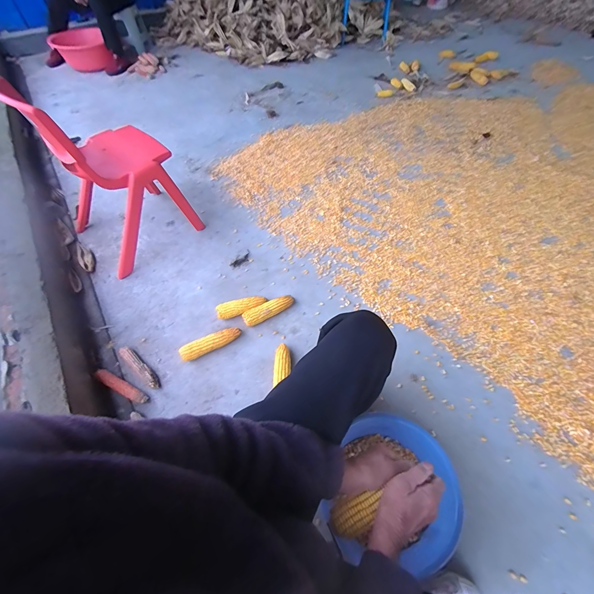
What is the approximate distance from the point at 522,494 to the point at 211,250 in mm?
1336

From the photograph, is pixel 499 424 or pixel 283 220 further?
pixel 283 220

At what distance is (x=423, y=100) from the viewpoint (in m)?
2.319

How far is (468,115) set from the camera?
2.140 m

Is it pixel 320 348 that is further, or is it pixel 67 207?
pixel 67 207

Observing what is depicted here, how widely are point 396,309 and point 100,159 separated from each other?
48.54 inches

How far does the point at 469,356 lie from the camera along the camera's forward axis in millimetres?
1013

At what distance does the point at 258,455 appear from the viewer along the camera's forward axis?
1.324 ft

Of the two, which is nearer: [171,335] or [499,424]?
[499,424]

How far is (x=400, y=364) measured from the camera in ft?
3.289

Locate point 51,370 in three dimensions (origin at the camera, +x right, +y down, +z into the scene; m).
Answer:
(-0.665, 0.198, 0.821)

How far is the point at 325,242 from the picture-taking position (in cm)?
134.3

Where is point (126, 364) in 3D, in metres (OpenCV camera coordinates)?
(-0.569, 0.225, 1.011)

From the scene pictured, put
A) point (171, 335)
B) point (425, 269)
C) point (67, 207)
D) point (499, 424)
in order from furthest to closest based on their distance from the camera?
point (67, 207) > point (425, 269) > point (171, 335) > point (499, 424)

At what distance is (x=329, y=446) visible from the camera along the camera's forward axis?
47.8 cm

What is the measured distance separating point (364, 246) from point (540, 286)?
700mm

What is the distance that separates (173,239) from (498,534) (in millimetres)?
1503

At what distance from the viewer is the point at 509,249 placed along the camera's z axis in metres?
1.316

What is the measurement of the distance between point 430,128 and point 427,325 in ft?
5.227

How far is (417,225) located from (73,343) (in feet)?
4.782

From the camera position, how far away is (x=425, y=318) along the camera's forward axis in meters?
1.103

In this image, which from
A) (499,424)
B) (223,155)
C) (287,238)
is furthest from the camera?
(223,155)

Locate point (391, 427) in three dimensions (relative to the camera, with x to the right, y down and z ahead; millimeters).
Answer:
(256, 352, 819)
